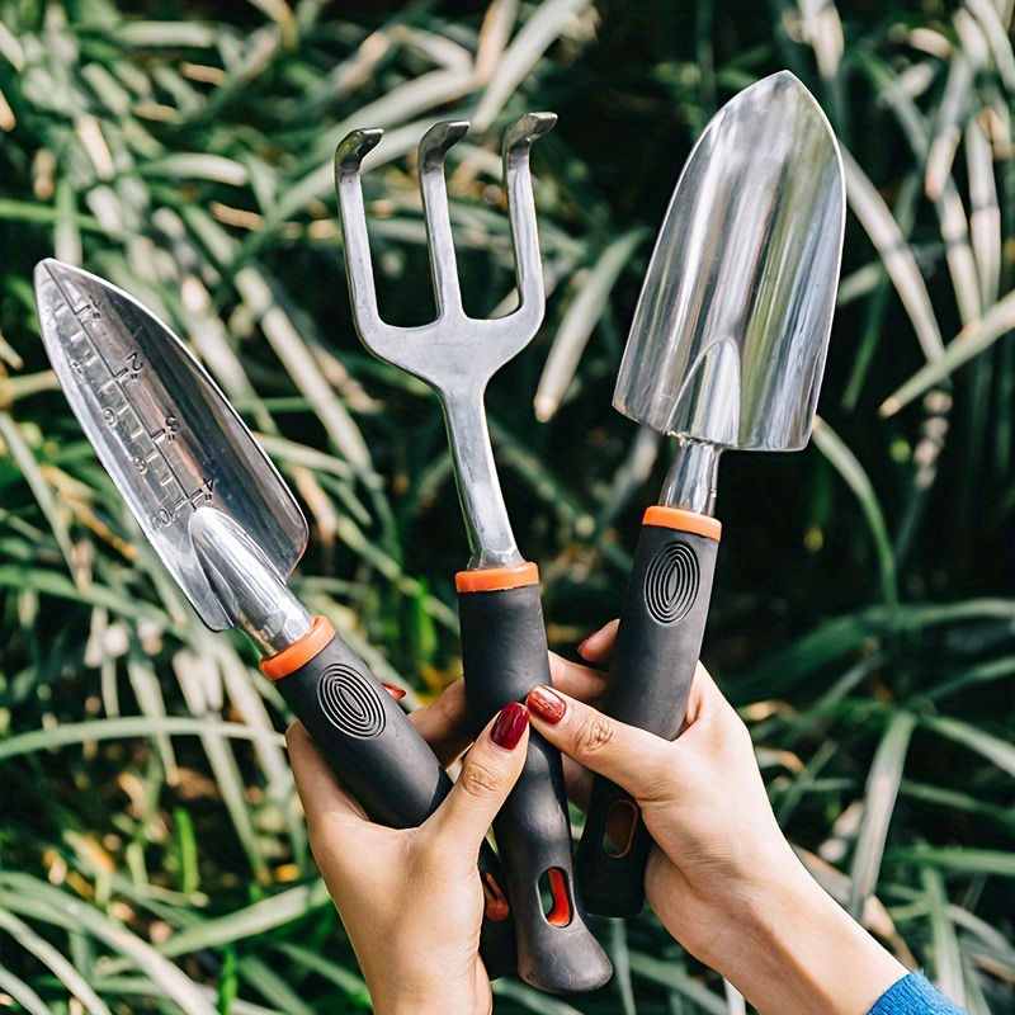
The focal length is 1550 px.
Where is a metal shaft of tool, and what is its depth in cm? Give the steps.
Position in the image: (693, 477)
Edge pixels: (687, 510), (699, 440)
Size in the image = √((699 - 687)² + (510 - 440)²) = 71 px
Actual size ≈ 2.5 cm
Distance from the camera = focal length × actual size / size in the image = 1550 × 2.5 / 71 = 54.6 cm
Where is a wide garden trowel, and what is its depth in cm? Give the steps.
Position in the image: (716, 402)
Edge pixels: (595, 910), (785, 72)
Size in the image = √((785 - 595)² + (910 - 72)²) = 859 px
Actual size ≈ 32.0 cm
Distance from the camera = focal length × actual size / size in the image = 1550 × 32.0 / 859 = 57.7 cm
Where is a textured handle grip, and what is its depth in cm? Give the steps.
Position in the image: (534, 794)
Edge pixels: (492, 593), (565, 992)
Size in the image = √((565 - 492)² + (992 - 593)²) = 406 px
Actual size ≈ 14.2 cm
Distance from the camera = focal length × actual size / size in the image = 1550 × 14.2 / 406 = 54.2 cm
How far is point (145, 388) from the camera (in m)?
0.552
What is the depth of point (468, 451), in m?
0.543
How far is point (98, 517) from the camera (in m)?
0.736
